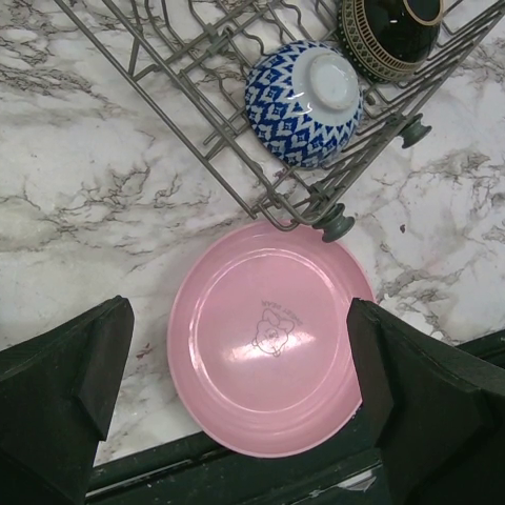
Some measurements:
Query: Give the along-axis distance from the fingertip plane to the pink plate at (262, 370). (in inches) Reply in plain English.
Result: Around 3.1 inches forward.
Query: Relative to the hand, does the pink plate at (262, 370) fall on the left or right? Reply in plain English.
Result: Looks like right.
